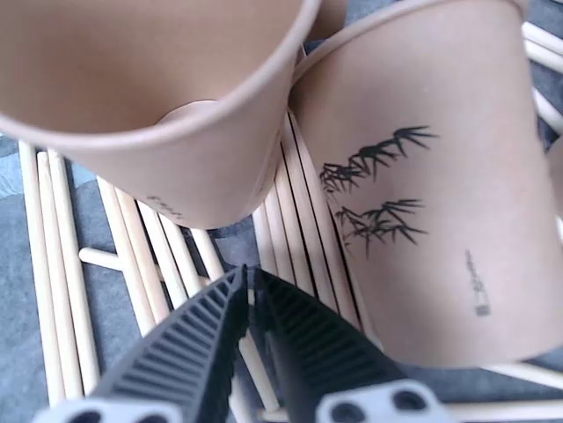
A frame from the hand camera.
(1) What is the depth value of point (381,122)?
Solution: It's roughly 9.8 centimetres from the lens.
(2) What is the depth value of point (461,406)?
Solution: It's roughly 13.5 centimetres from the lens.
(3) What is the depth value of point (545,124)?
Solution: It's roughly 16.2 centimetres from the lens.
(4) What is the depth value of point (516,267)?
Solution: It's roughly 9.4 centimetres from the lens.
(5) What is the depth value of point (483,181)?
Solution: It's roughly 9.4 centimetres from the lens.
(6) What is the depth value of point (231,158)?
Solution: It's roughly 8.5 centimetres from the lens.
